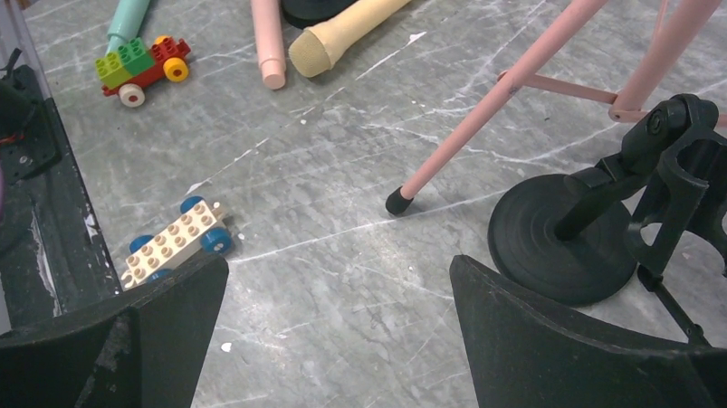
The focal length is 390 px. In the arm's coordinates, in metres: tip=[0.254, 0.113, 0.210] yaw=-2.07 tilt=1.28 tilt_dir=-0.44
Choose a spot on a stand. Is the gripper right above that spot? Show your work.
Stand: at (568, 246)
Where the gripper would land: (392, 330)
Offset right in the picture: about 0.146 m
Offset up in the picture: about 0.060 m
Picture right, in the arm's axes = (cos(yaw), sin(yaw)) = (cos(-2.07), sin(-2.07)) = (-0.479, -0.878)
Picture up, in the arm's axes = (-sin(yaw), cos(yaw)) = (0.878, -0.479)
Move = offset right * picture right + offset up * picture up = 0.146 * (-0.479, -0.878) + 0.060 * (0.878, -0.479) = (-0.017, -0.157) m
New position = tip + move = (0.254, 0.113) + (-0.017, -0.157) = (0.237, -0.044) m
Length of the move = sqrt((-0.017)^2 + (-0.157)^2) = 0.158 m
Lined up (within 0.02 m)? 0.158 >= 0.02, so no
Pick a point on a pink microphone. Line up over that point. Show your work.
Pink microphone: at (267, 23)
Where the gripper would land: (392, 330)
Offset right in the picture: about -0.129 m
Offset up in the picture: about 0.350 m
Picture right, in the arm's axes = (cos(yaw), sin(yaw)) = (cos(-2.07), sin(-2.07)) = (-0.479, -0.878)
Picture up, in the arm's axes = (-sin(yaw), cos(yaw)) = (0.878, -0.479)
Move = offset right * picture right + offset up * picture up = -0.129 * (-0.479, -0.878) + 0.350 * (0.878, -0.479) = (0.369, -0.054) m
New position = tip + move = (0.254, 0.113) + (0.369, -0.054) = (0.623, 0.059) m
Length of the move = sqrt(0.369^2 + (-0.054)^2) = 0.373 m
Lined up before moving (within 0.02 m)? 0.373 >= 0.02, so no
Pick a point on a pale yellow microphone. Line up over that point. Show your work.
Pale yellow microphone: at (325, 40)
Where the gripper would land: (392, 330)
Offset right in the picture: about -0.054 m
Offset up in the picture: about 0.294 m
Picture right, in the arm's axes = (cos(yaw), sin(yaw)) = (cos(-2.07), sin(-2.07)) = (-0.479, -0.878)
Picture up, in the arm's axes = (-sin(yaw), cos(yaw)) = (0.878, -0.479)
Move = offset right * picture right + offset up * picture up = -0.054 * (-0.479, -0.878) + 0.294 * (0.878, -0.479) = (0.284, -0.093) m
New position = tip + move = (0.254, 0.113) + (0.284, -0.093) = (0.538, 0.020) m
Length of the move = sqrt(0.284^2 + (-0.093)^2) = 0.299 m
Lined up before moving (within 0.02 m)? 0.299 >= 0.02, so no
